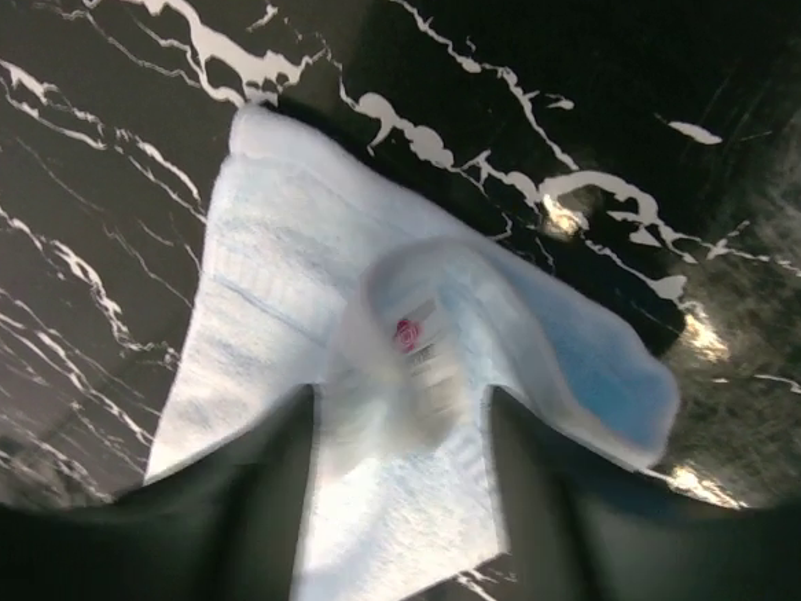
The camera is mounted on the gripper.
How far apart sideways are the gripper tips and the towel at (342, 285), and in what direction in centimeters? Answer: left by 1.9
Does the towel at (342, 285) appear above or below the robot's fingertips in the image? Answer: above
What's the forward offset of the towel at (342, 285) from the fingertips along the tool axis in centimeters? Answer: 3.8
